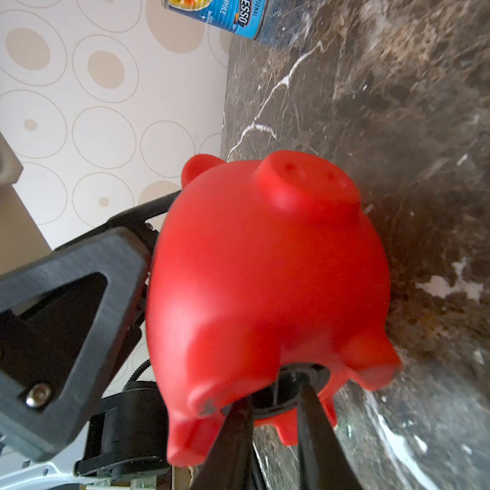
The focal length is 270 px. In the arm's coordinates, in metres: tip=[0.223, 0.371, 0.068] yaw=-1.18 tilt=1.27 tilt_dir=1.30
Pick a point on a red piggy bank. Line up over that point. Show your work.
Red piggy bank: pixel (267, 310)
Where the gripper would land: (329, 392)
Gap right in the picture ≈ 0.022 m (measured parallel to the ground, though from here the point appears left of the landing spot)
Gap up in the picture ≈ 0.029 m
Picture right, in the arm's axes = (cos(yaw), sin(yaw)) = (cos(-1.18), sin(-1.18)) = (0.381, -0.925)
Picture up, in the arm's axes = (-sin(yaw), cos(yaw)) = (0.925, 0.381)
Move = gap right · picture right + gap up · picture up = 0.022 · (0.381, -0.925) + 0.029 · (0.925, 0.381) = (0.035, -0.009) m
Target = tip + move = (0.223, 0.371) + (0.035, -0.009) = (0.258, 0.362) m
Distance to move = √(0.035² + (-0.009)²) = 0.036 m
Lined up before moving (within 0.02 m)? 0.036 ≥ 0.02, so no
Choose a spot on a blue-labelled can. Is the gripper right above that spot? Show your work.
Blue-labelled can: pixel (237, 16)
Where the gripper would land: (329, 392)
Gap right in the picture ≈ -0.178 m
Gap up in the picture ≈ 0.331 m
Picture right, in the arm's axes = (cos(yaw), sin(yaw)) = (cos(-1.18), sin(-1.18)) = (0.381, -0.925)
Picture up, in the arm's axes = (-sin(yaw), cos(yaw)) = (0.925, 0.381)
Move = gap right · picture right + gap up · picture up = -0.178 · (0.381, -0.925) + 0.331 · (0.925, 0.381) = (0.238, 0.291) m
Target = tip + move = (0.223, 0.371) + (0.238, 0.291) = (0.461, 0.662) m
Distance to move = √(0.238² + 0.291²) = 0.376 m
Lined up (within 0.02 m)? 0.376 ≥ 0.02, so no
